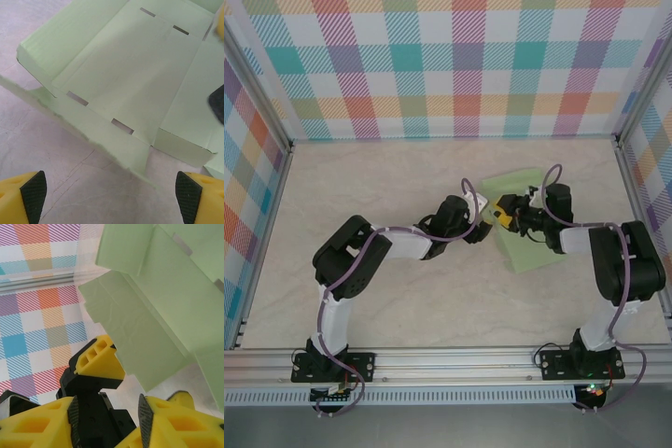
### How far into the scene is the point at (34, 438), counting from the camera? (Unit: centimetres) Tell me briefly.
The point at (34, 438) sits 5.6 cm from the camera.

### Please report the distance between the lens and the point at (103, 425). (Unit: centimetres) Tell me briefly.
The point at (103, 425) is at a depth of 16.8 cm.

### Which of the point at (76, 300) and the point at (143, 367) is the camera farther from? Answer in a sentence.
Seen from the camera, of the point at (76, 300) and the point at (143, 367) the further one is the point at (76, 300).

